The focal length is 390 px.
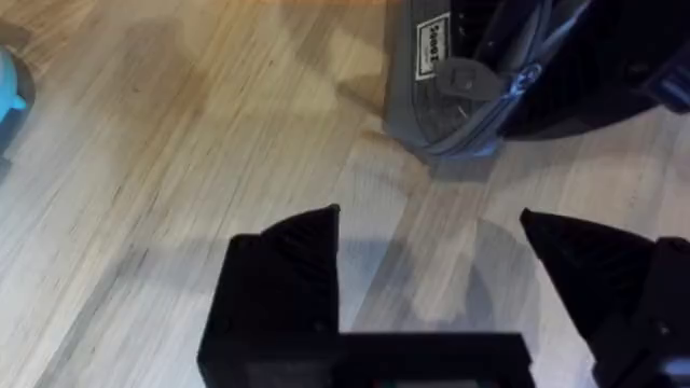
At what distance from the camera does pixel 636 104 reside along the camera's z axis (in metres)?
0.13

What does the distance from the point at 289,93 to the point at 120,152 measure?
0.350ft

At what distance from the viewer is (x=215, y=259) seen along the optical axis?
226mm

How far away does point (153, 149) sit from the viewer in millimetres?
234

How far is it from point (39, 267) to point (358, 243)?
17.7 centimetres

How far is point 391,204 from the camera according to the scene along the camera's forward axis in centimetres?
24.5

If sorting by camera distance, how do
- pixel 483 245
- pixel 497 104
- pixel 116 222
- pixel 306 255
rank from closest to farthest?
pixel 306 255
pixel 497 104
pixel 116 222
pixel 483 245

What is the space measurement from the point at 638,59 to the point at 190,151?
0.709 ft

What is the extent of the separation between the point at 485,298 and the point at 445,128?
107 mm

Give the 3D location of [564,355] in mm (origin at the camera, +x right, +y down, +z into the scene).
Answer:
(136, 96, 240)

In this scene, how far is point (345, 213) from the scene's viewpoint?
0.24 m

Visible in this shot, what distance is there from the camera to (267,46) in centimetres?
25.4

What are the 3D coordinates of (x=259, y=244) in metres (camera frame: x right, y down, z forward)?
(-0.033, 0.018, 0.157)

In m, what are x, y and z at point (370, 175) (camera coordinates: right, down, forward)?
(0.018, -0.015, 0.246)

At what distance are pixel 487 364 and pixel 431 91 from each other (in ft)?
0.50

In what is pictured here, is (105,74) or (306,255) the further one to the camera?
(105,74)

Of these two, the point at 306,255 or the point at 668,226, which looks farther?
the point at 668,226

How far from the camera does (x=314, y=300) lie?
0.428 feet

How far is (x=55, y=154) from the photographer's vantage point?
0.23m

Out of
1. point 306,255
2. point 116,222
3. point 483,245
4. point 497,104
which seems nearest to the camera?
point 306,255

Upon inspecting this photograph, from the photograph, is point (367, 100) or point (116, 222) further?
point (367, 100)

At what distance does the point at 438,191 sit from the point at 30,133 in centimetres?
24.5

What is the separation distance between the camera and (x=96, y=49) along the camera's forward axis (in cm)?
24.1
